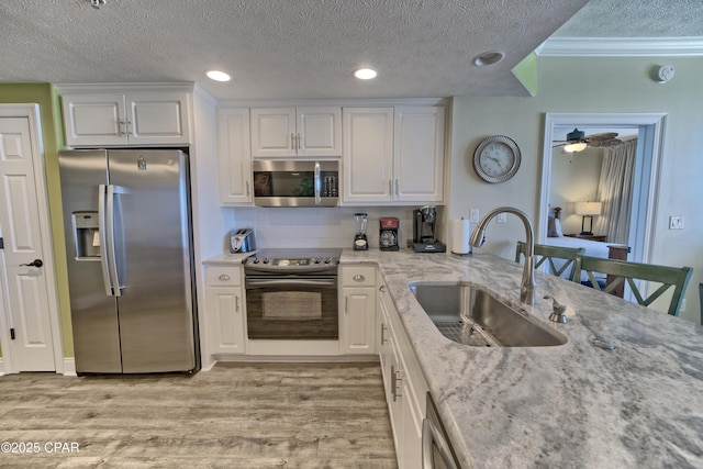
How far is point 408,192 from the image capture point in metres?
2.58

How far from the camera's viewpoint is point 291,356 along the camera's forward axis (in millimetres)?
2424

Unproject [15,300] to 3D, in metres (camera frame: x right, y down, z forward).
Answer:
(-2.74, 0.54, 2.25)

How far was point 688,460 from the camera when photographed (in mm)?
463

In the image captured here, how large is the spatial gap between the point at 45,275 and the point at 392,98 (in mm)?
3259

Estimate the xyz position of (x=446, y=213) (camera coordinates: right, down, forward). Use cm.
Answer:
(88, -19, 256)

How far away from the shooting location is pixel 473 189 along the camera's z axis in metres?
2.51

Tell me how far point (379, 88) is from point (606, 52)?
1969mm

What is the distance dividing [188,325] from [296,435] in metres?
1.21

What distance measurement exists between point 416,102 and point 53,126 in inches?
117

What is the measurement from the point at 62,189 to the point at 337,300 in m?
2.25

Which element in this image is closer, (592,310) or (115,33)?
(592,310)

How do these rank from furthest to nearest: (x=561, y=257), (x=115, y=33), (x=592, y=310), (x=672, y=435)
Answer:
(x=561, y=257), (x=115, y=33), (x=592, y=310), (x=672, y=435)

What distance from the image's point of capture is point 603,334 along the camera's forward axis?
920 millimetres

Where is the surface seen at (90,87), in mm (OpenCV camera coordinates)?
(-2017, -1138, 2127)

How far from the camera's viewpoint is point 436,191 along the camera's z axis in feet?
8.47

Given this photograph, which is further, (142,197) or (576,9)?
(142,197)

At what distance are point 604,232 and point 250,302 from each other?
5.85m

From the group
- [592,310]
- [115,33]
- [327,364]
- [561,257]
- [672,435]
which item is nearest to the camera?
[672,435]

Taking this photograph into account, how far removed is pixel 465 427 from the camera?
1.75ft

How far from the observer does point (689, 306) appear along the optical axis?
2492 millimetres

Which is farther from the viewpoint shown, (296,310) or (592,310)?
(296,310)

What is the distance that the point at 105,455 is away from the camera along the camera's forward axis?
5.05 feet
